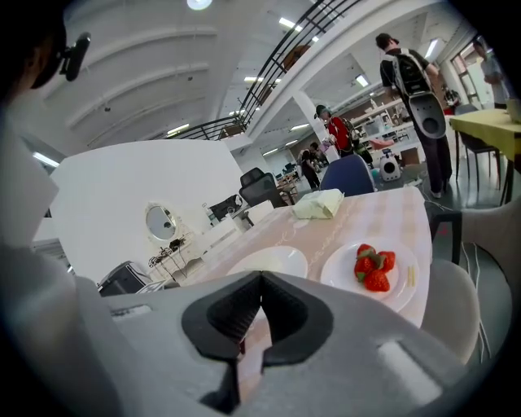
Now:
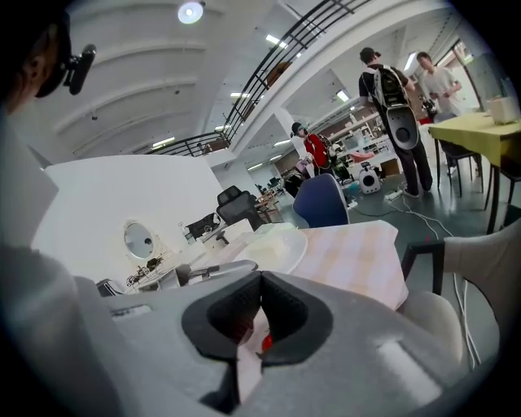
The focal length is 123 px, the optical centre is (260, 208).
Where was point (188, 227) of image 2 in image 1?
[211, 208]
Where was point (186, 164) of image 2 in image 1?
[205, 148]
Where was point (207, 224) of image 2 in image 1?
[229, 205]
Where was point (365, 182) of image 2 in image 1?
[386, 168]
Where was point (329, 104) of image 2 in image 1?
[348, 89]
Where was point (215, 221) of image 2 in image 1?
[237, 202]
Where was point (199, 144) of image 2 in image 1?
[215, 129]
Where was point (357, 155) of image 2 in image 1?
[377, 142]
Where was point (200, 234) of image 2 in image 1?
[223, 215]
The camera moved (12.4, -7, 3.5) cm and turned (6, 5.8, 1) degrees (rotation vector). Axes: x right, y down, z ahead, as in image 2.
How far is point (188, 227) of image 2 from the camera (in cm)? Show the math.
In image 1: (211, 208)
Lens distortion: too large to triangulate
Estimated depth ≈ 145.0 cm
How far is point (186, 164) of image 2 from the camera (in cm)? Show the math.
In image 1: (205, 148)
Lens distortion: too large to triangulate
Estimated depth ≈ 195.6 cm
